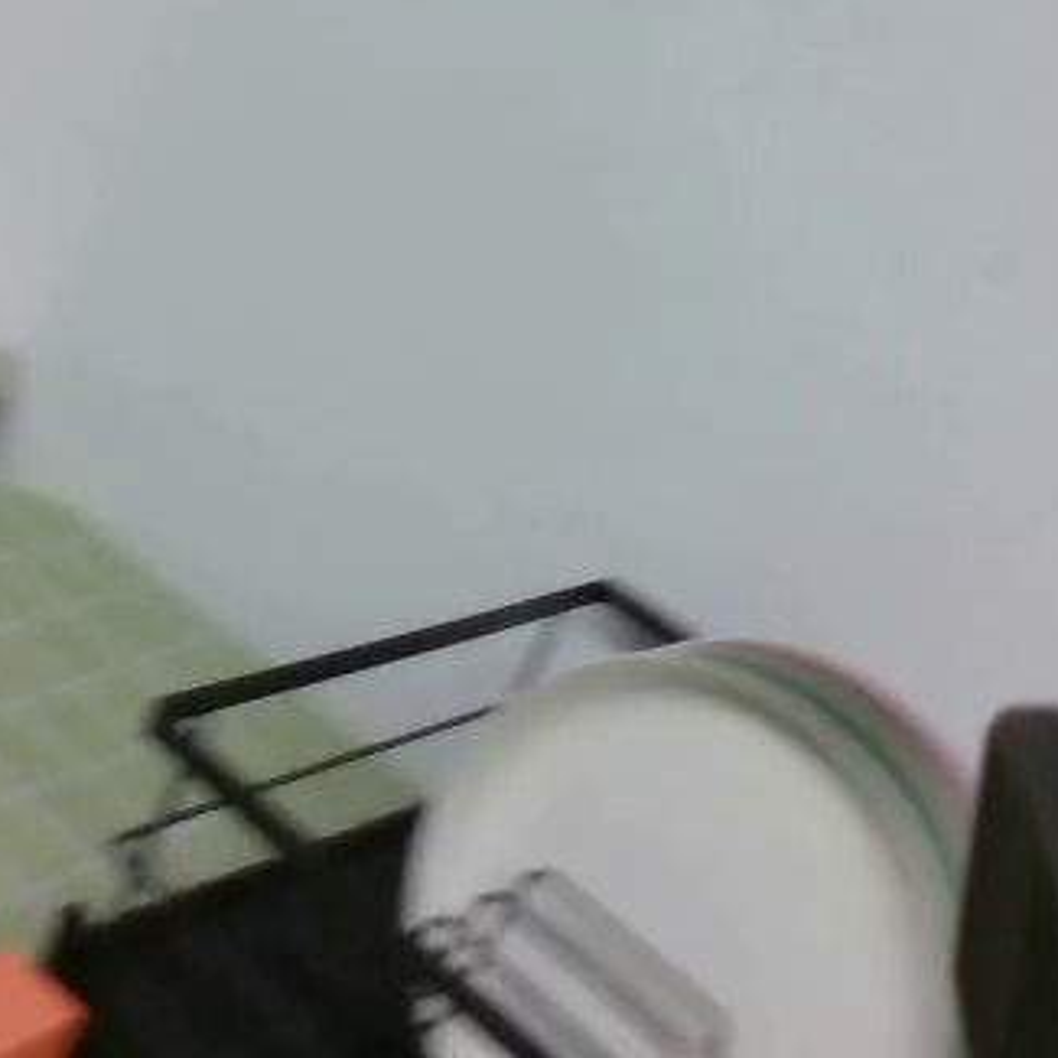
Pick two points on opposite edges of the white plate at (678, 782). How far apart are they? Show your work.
Physical size ≈ 9.9 cm
Edge pixels: (674, 960), (788, 690)
Size in the image = sqrt((788 - 674)^2 + (960 - 690)^2) = 293 px
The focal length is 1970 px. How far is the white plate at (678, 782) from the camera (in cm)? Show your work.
Depth = focal length * physical size / size in the image = 1970 * 9.9 / 293 = 66.6 cm
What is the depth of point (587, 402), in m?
0.84
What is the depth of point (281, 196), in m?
0.95
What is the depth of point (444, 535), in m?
0.89
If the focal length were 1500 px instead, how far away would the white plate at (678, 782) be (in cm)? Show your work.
Depth = focal length * physical size / size in the image = 1500 * 9.9 / 293 = 50.7 cm
